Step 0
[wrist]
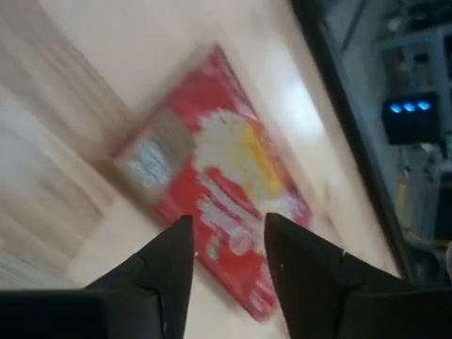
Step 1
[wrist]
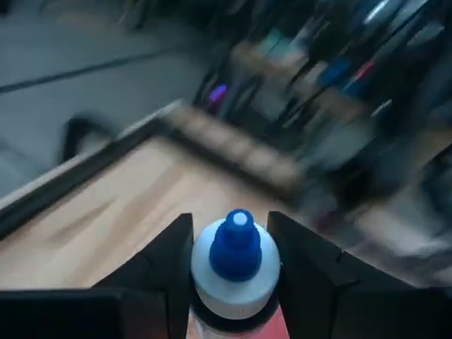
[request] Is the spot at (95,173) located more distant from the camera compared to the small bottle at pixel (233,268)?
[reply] Yes
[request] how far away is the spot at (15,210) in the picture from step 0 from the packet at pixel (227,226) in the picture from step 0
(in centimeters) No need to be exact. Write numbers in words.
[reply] Twelve centimetres
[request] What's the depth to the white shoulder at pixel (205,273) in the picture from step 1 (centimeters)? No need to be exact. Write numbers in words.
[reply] Nine centimetres
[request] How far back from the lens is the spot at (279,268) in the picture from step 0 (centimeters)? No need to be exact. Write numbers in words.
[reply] Nine centimetres
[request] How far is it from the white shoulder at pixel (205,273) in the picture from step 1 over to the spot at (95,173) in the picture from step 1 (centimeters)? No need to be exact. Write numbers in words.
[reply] Thirty-nine centimetres
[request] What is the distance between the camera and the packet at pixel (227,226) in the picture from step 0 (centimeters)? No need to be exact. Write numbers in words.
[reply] Twenty centimetres
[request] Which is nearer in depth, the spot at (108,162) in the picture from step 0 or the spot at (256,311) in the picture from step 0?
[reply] The spot at (108,162) in the picture from step 0
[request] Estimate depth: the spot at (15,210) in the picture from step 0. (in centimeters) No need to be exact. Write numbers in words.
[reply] Twelve centimetres
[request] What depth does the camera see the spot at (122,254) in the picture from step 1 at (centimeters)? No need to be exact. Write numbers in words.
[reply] Thirty-four centimetres
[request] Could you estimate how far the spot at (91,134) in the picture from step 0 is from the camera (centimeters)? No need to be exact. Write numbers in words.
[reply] Fourteen centimetres
